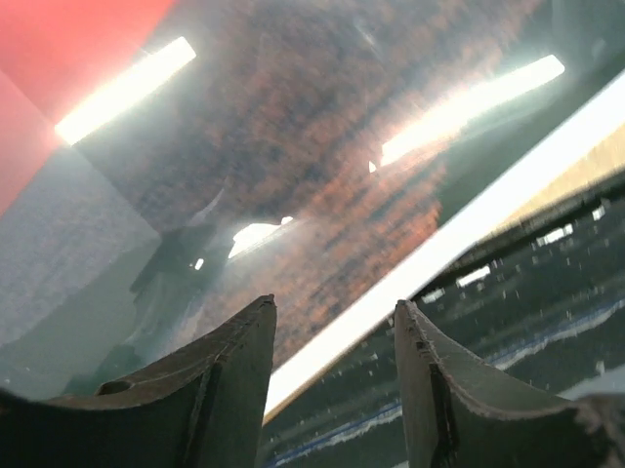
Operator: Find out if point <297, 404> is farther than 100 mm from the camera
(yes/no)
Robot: Yes
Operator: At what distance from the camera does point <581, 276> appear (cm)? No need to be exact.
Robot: Approximately 21 cm
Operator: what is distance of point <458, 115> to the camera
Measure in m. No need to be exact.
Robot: Approximately 0.17 m
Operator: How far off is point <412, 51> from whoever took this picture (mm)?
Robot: Approximately 156 mm
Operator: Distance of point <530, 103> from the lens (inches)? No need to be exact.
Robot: Approximately 7 in
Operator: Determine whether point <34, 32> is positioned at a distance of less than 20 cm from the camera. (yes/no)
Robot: Yes
